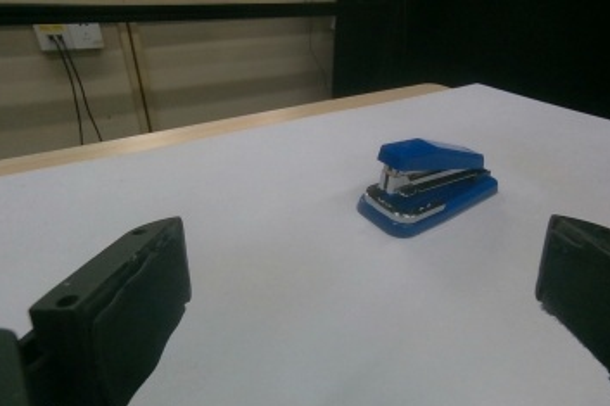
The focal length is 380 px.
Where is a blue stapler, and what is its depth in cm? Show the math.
Pixel: (436, 180)
Edge pixels: (358, 210), (474, 152)
Apparent span = sqrt((474 - 358)^2 + (210 - 152)^2) = 130 px
Real span ≈ 11.1 cm
Depth = focal length * real span / apparent span = 380 * 11.1 / 130 = 32.4 cm
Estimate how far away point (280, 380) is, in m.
0.181
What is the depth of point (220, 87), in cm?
154.9
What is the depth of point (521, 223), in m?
0.304
